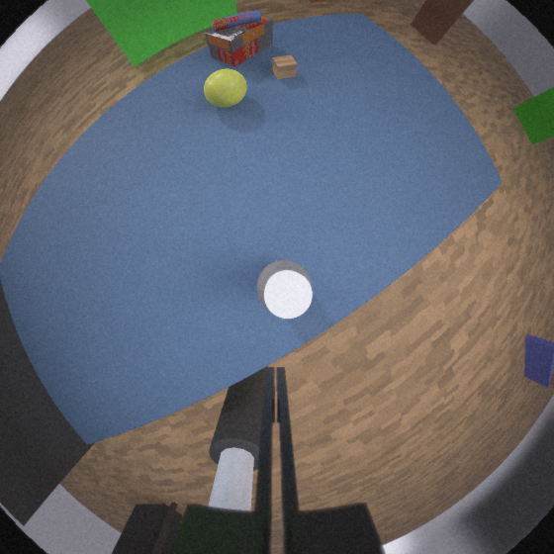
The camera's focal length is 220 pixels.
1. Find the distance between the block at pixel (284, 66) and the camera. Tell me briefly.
It's about 8.4 inches away.
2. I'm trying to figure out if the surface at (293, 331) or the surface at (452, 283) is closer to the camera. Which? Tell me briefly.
The surface at (293, 331) is closest.
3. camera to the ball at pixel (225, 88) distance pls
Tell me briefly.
Estimated at 7.7 inches.
